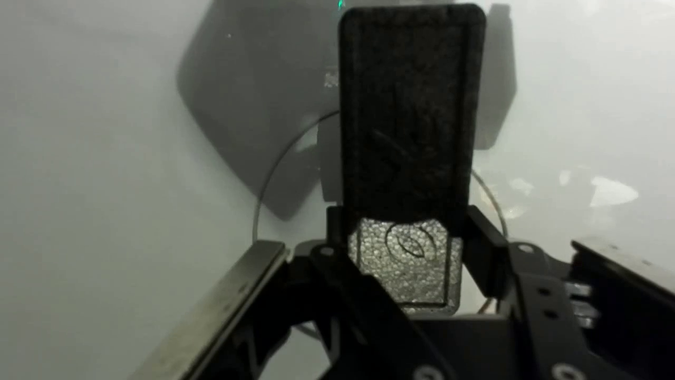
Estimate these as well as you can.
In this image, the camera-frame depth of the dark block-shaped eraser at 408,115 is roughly 0.14 m.
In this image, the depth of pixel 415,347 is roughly 0.08 m.
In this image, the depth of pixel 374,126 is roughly 0.14 m.
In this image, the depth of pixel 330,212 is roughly 0.15 m.
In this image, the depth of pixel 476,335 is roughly 0.09 m.
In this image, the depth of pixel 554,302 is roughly 0.09 m.
